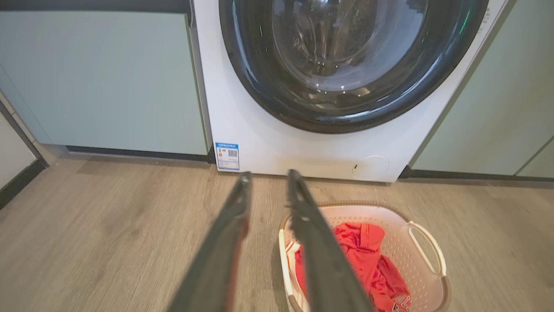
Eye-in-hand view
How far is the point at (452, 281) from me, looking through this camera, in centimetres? About 50.2 centimetres.
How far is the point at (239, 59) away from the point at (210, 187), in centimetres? About 41.8 centimetres.
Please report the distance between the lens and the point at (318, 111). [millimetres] About 507 millimetres.
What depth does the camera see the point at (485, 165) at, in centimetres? About 67.6 centimetres.
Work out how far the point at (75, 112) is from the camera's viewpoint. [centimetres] About 57.3 centimetres.
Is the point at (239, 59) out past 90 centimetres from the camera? Nope.
